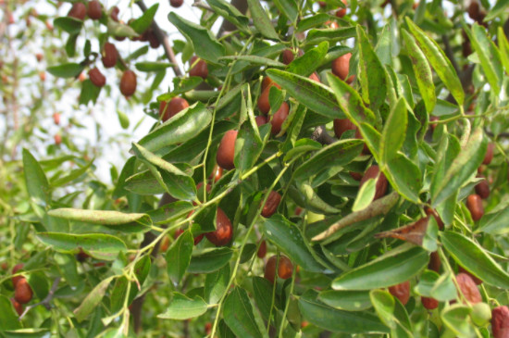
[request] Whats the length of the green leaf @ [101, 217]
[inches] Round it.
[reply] Best guess, 2 inches.
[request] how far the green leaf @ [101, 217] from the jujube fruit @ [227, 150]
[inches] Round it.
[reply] I'd say 4 inches.
